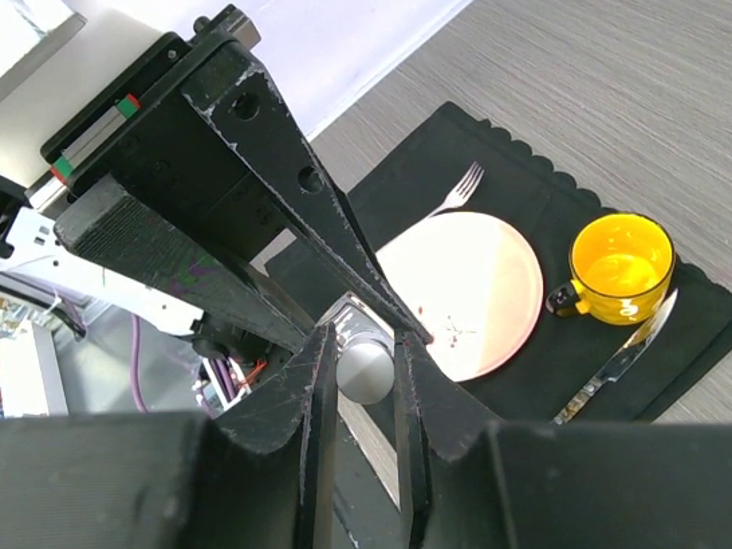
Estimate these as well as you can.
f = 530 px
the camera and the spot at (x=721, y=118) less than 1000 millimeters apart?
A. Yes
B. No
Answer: A.
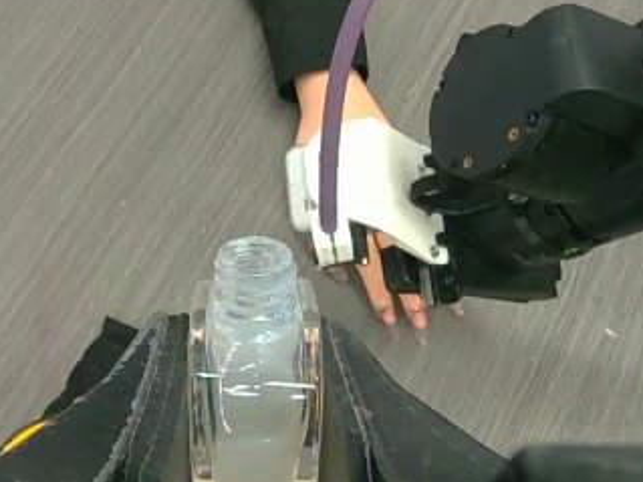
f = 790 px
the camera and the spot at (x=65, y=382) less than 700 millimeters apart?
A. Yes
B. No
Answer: A.
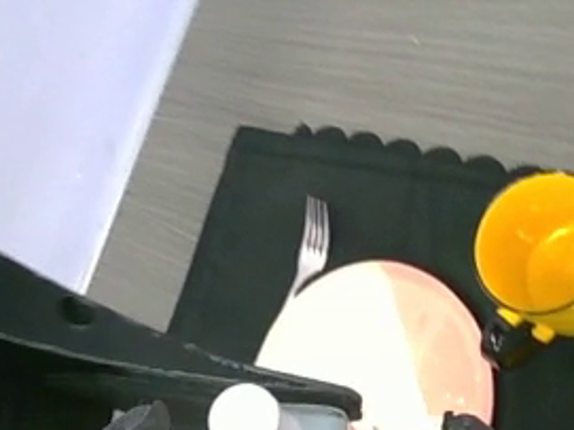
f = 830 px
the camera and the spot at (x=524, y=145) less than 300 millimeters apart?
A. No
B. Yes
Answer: A.
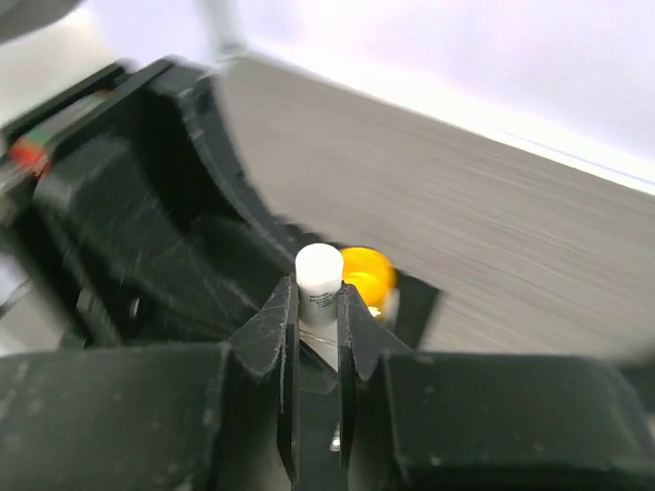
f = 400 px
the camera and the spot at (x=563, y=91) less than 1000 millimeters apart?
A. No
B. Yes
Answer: B.
